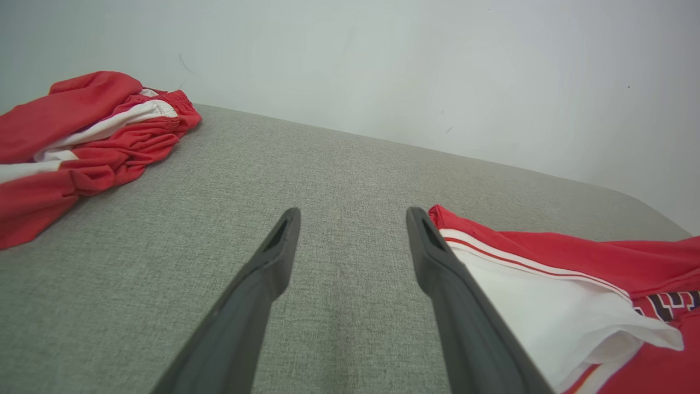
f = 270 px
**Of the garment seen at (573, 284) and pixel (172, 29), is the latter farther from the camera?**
Yes.

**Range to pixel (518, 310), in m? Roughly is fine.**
0.18 m.

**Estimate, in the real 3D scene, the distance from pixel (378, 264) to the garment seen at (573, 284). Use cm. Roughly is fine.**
15 cm.

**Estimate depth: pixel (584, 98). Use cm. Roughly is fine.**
57 cm.

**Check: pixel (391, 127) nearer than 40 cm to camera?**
No.

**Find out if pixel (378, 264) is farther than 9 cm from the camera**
Yes.

